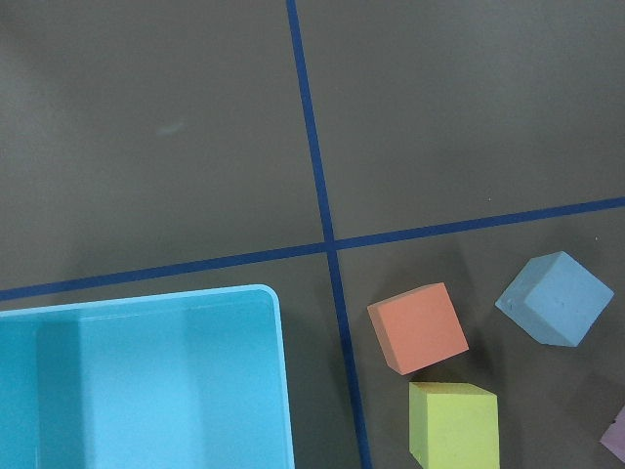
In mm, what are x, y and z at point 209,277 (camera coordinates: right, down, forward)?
(-100, 40, 439)

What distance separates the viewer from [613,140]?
48.0 cm

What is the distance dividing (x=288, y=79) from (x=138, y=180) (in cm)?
18.4

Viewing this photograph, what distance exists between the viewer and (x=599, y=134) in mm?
480

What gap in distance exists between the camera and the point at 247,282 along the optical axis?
0.44 meters

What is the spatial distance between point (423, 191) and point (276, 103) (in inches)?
6.92

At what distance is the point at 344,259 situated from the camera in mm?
448

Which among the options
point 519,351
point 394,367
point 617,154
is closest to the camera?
point 394,367

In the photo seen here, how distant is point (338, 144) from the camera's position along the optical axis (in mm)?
465

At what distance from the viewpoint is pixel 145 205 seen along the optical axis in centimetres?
44.6

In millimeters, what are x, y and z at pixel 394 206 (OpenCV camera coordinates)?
(82, -30, 458)

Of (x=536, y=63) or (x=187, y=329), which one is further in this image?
(x=536, y=63)

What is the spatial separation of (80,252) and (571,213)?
0.49 metres

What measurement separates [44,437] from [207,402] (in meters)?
0.15

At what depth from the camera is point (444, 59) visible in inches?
19.04

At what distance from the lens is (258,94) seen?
1.534 feet

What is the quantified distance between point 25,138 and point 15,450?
0.29 metres

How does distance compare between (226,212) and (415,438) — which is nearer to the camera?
(415,438)

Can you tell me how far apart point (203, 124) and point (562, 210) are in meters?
0.38

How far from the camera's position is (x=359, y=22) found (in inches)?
19.08

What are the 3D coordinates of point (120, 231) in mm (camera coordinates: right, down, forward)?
(-187, -5, 441)

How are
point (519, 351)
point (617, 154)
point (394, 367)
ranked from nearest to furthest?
point (394, 367) < point (519, 351) < point (617, 154)
